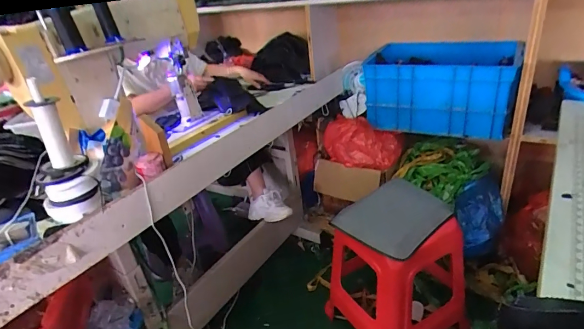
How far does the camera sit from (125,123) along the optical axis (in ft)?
3.63

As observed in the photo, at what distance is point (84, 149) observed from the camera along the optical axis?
1.02m

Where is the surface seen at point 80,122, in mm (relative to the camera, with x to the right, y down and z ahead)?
(-600, -119, 1036)

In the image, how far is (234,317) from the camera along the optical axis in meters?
1.55

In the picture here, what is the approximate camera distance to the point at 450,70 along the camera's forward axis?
117.3 cm

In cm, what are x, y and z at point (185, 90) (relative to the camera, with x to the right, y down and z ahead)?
(-43.3, -30.3, 148.8)

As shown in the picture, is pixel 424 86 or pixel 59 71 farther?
pixel 424 86

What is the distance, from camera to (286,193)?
1856mm

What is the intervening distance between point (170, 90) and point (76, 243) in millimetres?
939

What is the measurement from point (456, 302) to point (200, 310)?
35.84 inches

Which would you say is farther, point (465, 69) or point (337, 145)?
point (337, 145)

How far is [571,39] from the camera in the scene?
4.294 feet

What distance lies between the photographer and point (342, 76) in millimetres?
1485

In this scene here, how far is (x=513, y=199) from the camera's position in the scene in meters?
1.51

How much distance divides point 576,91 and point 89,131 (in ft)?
4.62

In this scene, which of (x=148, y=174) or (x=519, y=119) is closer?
(x=148, y=174)

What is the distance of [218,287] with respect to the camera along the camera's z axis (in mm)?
1452

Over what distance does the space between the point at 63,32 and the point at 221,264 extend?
3.055 ft

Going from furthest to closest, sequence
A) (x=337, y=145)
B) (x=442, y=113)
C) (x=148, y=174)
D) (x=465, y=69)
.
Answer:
(x=337, y=145) > (x=442, y=113) > (x=465, y=69) > (x=148, y=174)

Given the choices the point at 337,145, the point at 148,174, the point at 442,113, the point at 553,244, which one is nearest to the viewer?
the point at 553,244

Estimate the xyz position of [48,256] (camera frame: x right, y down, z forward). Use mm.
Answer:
(-484, 183, 725)

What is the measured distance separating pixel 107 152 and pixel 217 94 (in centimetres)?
86.0

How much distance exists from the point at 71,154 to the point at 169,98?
0.85m
